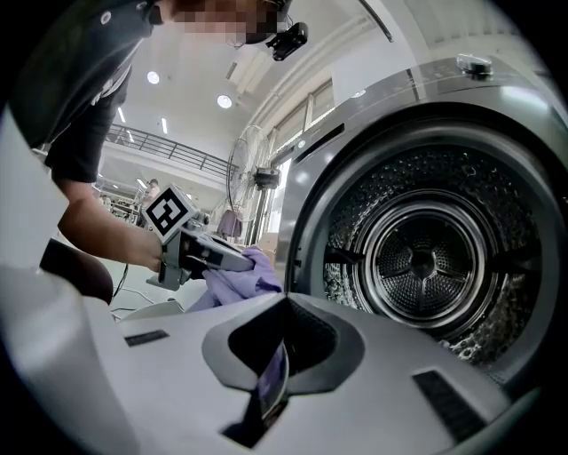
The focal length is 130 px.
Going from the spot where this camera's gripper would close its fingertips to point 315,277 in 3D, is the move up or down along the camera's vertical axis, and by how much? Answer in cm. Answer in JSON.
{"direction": "down", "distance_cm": 5.0}

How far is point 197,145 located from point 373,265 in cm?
562.8

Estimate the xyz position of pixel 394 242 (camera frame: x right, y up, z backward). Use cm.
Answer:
(46.2, -6.6, -48.1)

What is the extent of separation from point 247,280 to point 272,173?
3.052 ft

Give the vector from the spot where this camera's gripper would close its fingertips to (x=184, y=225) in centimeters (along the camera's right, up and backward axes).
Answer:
(-14.0, 5.5, -5.9)

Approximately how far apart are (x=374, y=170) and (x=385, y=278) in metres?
0.513

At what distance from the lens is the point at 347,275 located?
565 mm

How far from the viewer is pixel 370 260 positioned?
536 millimetres

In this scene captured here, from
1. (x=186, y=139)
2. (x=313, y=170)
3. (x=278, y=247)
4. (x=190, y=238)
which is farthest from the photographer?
(x=186, y=139)

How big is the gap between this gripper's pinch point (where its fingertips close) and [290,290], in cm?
17.8

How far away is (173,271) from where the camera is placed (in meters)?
0.164

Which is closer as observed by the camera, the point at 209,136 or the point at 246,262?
the point at 246,262

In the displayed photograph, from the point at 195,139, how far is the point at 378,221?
5.654 meters

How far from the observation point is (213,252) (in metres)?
0.184

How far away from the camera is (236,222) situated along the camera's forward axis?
3107mm

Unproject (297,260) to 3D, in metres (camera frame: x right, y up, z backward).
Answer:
(0.024, -0.070, -0.270)

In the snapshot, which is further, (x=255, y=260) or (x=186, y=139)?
(x=186, y=139)

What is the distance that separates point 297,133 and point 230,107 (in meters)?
3.146

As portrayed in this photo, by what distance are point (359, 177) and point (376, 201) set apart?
37.3cm

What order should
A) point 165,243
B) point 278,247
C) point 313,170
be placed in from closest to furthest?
point 165,243
point 313,170
point 278,247

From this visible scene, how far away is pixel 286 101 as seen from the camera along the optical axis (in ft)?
9.349

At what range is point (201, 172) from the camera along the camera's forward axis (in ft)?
12.832

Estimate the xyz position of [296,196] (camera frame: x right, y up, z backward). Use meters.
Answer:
(0.024, 0.068, -0.299)

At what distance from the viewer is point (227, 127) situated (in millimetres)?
3939

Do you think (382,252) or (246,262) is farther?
(382,252)

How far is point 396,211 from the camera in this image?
46.9 cm

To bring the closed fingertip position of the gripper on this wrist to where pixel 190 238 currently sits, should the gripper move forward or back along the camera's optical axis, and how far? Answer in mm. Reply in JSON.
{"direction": "forward", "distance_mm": 65}
